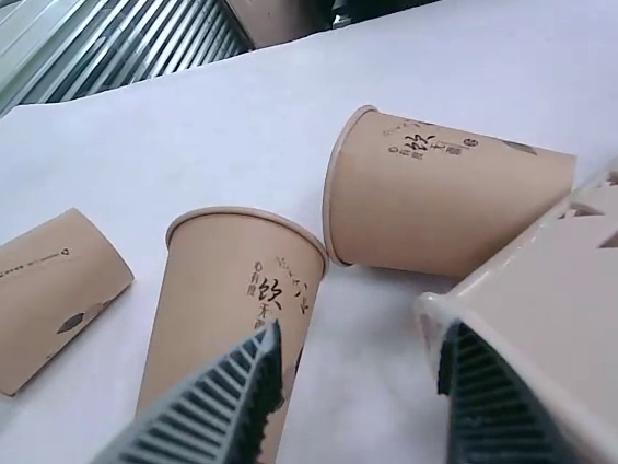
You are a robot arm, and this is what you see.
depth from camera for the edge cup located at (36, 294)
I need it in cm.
24.6 cm.
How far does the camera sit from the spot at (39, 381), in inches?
11.1 in.
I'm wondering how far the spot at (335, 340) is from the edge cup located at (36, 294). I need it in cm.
15.0 cm.
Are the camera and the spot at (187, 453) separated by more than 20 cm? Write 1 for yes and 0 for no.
0
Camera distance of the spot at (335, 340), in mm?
231 mm.
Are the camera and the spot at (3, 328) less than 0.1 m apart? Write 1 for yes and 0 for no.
0
